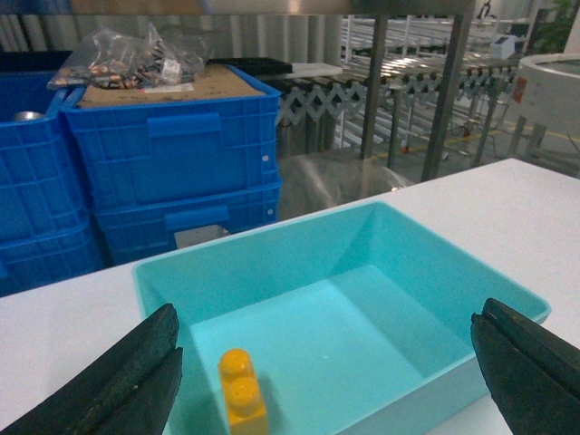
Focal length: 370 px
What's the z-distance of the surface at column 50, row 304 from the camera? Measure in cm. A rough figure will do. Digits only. 46
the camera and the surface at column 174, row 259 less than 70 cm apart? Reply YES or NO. YES
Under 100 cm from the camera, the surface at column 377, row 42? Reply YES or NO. NO
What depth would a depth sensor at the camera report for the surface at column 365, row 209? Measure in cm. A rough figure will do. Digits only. 48
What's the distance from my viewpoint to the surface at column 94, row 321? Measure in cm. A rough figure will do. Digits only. 43
